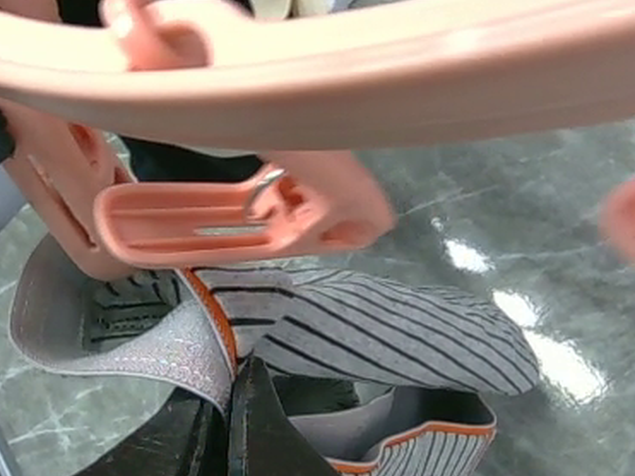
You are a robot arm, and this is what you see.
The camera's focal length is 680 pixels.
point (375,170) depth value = 19.2 inches
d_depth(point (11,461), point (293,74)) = 18.1 inches
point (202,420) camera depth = 4.0 inches
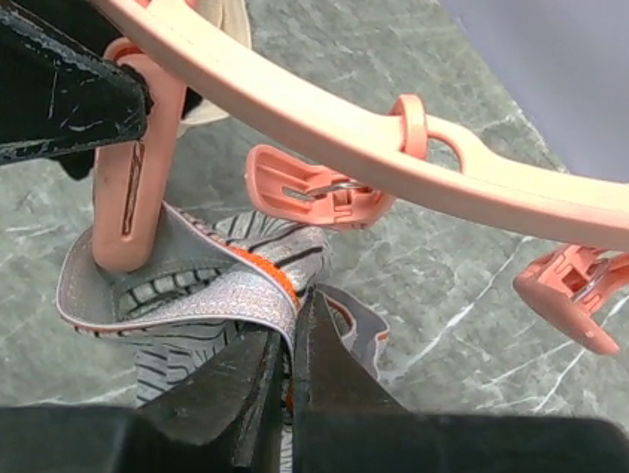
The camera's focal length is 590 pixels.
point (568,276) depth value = 5.6 inches
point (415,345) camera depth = 19.0 inches
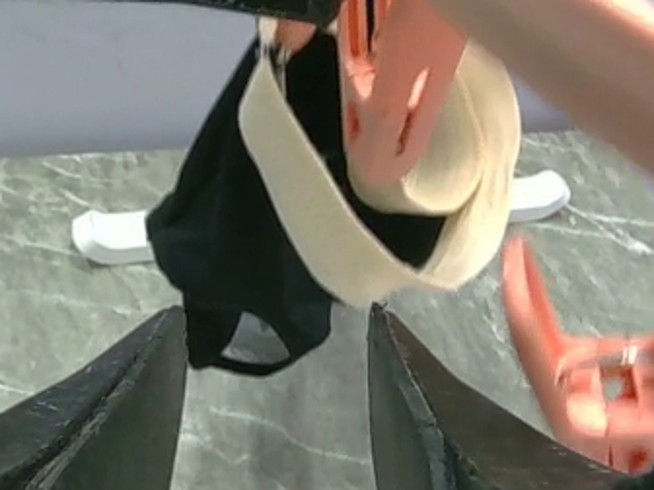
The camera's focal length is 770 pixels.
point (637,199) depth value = 25.7 inches
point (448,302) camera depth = 21.6 inches
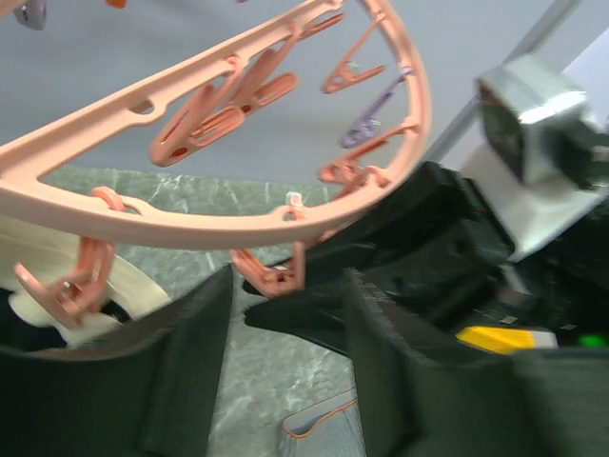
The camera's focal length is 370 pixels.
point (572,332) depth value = 8.4 inches
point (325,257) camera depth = 7.8 inches
